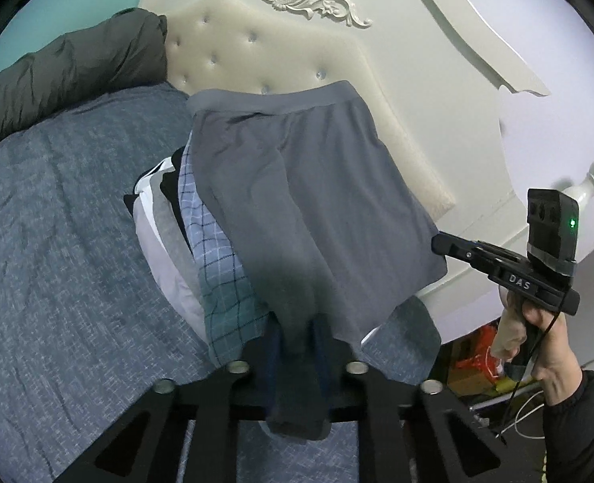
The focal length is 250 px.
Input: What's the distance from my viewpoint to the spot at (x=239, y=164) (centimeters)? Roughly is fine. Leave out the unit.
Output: 16
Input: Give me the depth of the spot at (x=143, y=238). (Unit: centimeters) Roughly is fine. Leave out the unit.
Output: 27
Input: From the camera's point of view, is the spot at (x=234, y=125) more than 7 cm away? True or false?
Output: true
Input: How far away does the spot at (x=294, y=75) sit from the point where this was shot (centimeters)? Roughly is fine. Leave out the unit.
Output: 41
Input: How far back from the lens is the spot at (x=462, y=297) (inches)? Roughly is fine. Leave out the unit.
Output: 17
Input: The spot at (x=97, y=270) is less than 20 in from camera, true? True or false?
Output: true
